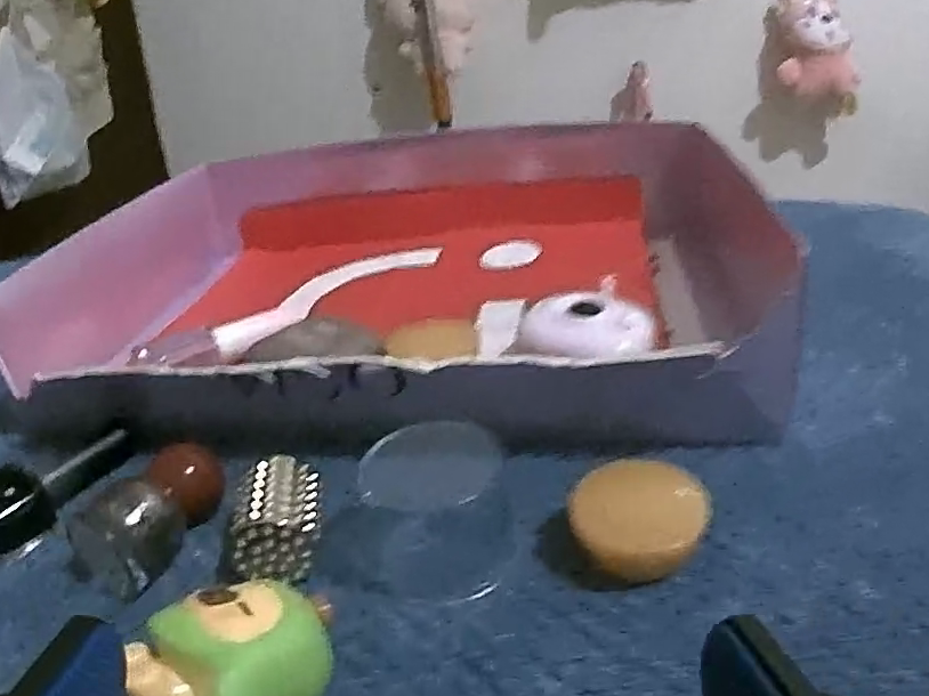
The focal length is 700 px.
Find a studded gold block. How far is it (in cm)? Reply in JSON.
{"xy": [275, 520], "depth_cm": 18.3}
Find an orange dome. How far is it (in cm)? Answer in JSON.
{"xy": [638, 520], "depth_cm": 17.2}
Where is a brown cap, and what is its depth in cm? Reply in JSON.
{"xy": [191, 484], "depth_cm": 21.2}
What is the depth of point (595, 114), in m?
1.269
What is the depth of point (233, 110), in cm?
141.4
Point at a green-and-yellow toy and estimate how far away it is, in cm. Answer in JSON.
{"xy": [233, 674], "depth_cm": 12.9}
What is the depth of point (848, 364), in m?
0.246
